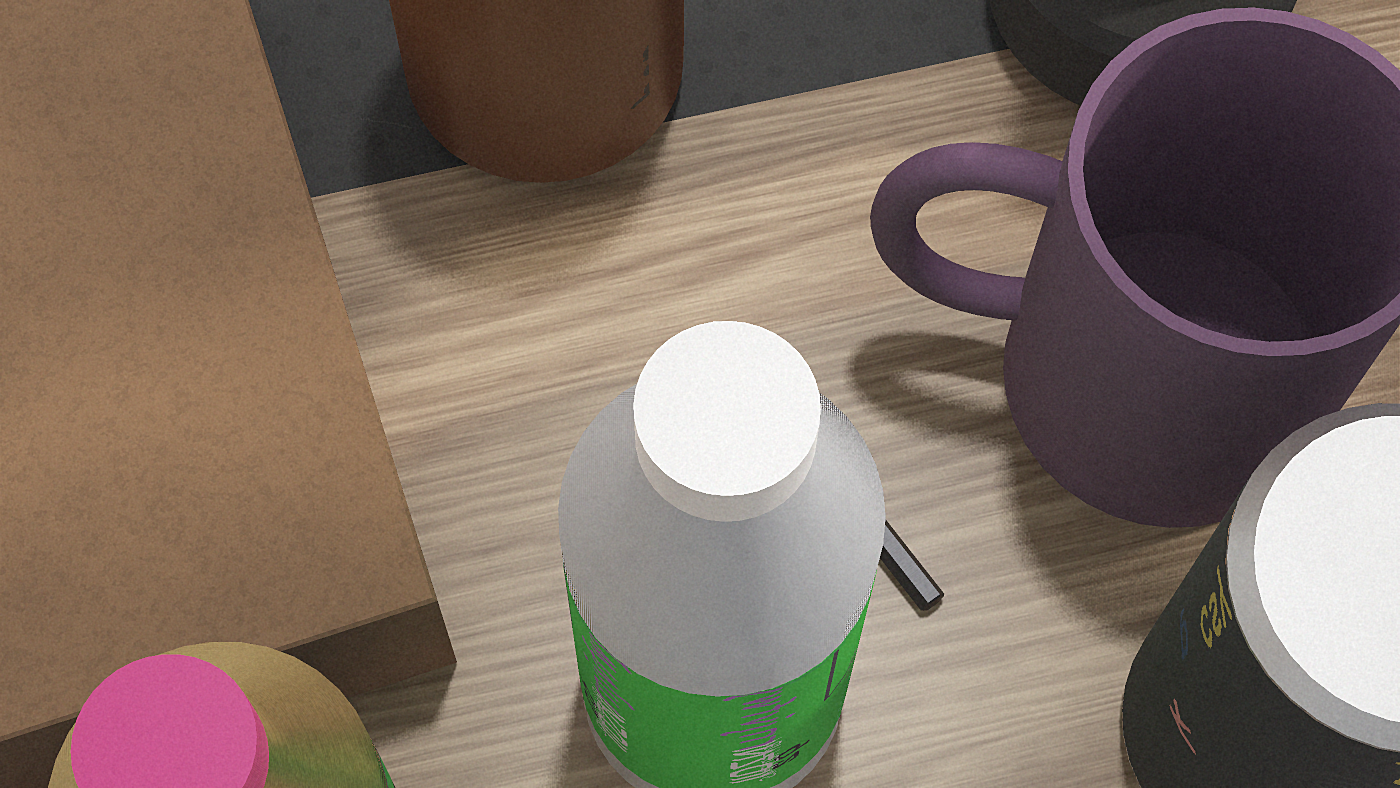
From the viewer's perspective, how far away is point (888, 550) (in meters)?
0.56

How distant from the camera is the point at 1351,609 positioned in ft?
1.44

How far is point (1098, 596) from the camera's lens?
56.7 centimetres

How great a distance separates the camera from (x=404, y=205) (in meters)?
0.60

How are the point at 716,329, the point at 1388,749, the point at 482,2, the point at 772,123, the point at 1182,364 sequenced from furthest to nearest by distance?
the point at 772,123, the point at 482,2, the point at 1182,364, the point at 1388,749, the point at 716,329

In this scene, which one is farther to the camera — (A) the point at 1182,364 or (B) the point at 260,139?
(B) the point at 260,139

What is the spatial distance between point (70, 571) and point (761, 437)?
18.7cm

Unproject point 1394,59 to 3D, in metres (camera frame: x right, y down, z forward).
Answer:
(0.173, -0.084, 0.618)

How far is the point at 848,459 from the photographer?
1.425 ft

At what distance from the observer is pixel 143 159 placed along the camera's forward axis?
0.55 meters

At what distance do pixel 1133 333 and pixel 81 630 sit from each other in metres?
0.22

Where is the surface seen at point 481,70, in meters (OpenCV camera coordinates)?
(-0.048, -0.072, 0.549)

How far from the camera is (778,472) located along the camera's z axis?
39.2 centimetres

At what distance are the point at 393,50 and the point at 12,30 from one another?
9.8cm

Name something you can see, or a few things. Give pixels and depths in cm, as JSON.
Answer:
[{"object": "mug", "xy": [1215, 228], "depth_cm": 58.9}]

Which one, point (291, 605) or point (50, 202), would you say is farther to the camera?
point (50, 202)

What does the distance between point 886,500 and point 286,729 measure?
19.0 cm

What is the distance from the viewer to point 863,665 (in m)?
0.56
